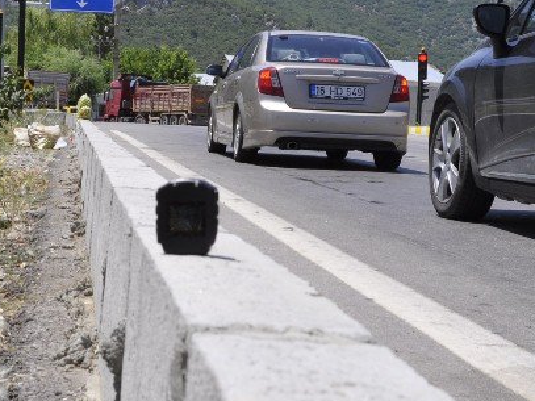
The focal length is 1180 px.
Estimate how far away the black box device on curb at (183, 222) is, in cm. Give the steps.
Opposite edges: (187, 178), (187, 255)
Real size ~ 15.9 cm
Size in pixels = 255 - 178 = 77 px
Distance from the camera = focal length * real size / size in pixels = 1180 * 15.9 / 77 = 243.7 cm
